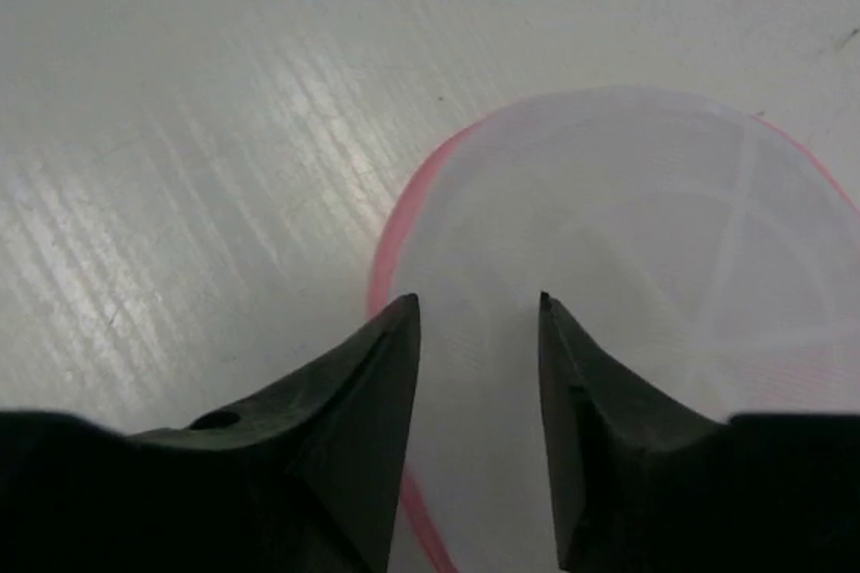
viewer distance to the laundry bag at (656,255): 186 mm
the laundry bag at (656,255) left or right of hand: right
